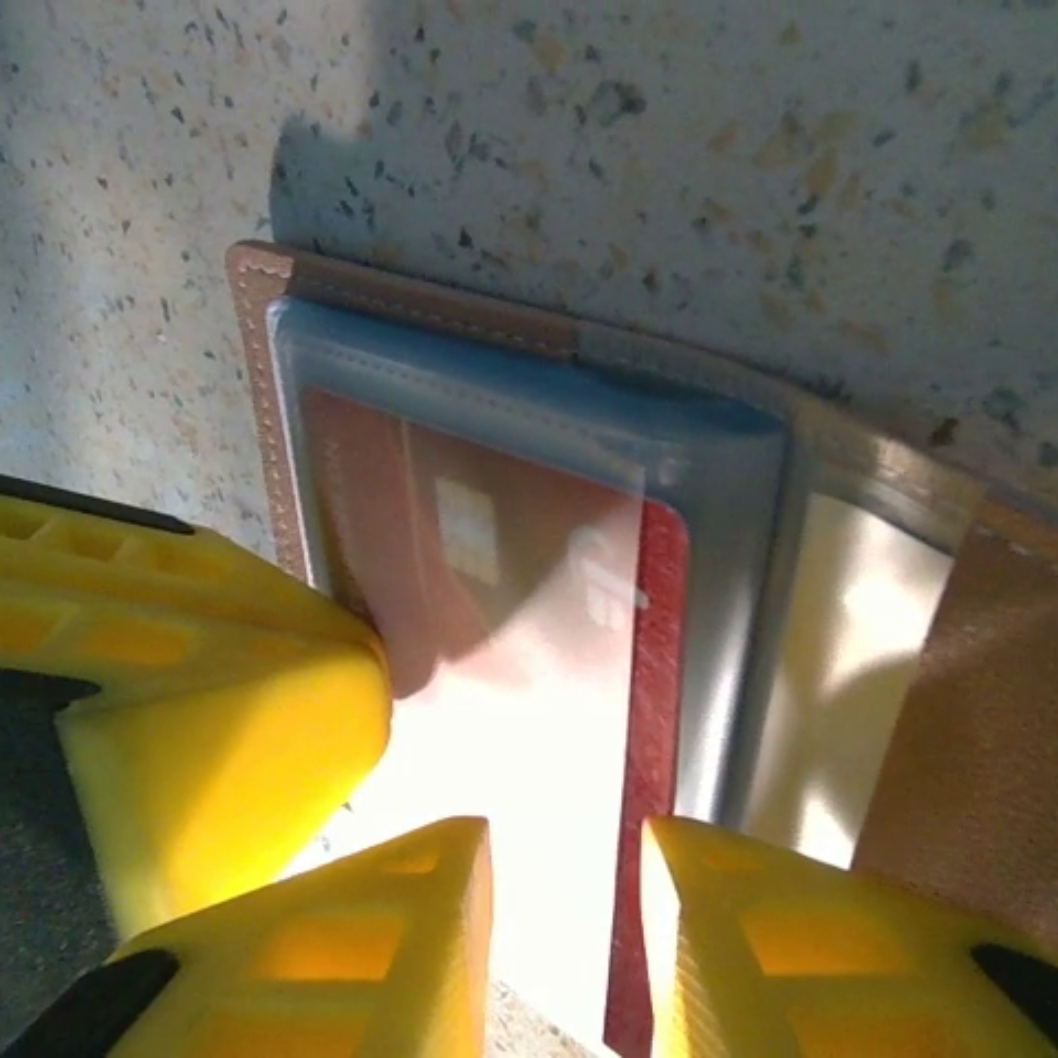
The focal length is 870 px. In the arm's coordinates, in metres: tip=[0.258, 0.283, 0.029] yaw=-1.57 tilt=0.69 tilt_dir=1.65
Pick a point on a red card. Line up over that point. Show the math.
Red card: pixel (662, 664)
Spot straight below the gripper: (610, 815)
Error right in the picture ≈ 0.005 m
Error up in the picture ≈ 0.023 m
Picture right, in the arm's axes = (cos(yaw), sin(yaw)) = (cos(-1.57), sin(-1.57)) = (0.001, -1.000)
Picture up, in the arm's axes = (-sin(yaw), cos(yaw)) = (1.000, 0.001)
Move = error right × picture right + error up × picture up = 0.005 × (0.001, -1.000) + 0.023 × (1.000, 0.001) = (0.023, -0.005) m
Target = tip + move = (0.258, 0.283) + (0.023, -0.005) = (0.281, 0.278) m
Length of the move = √(0.023² + (-0.005)²) = 0.024 m
Lined up already (within 0.02 m)? 0.024 ≥ 0.02, so no
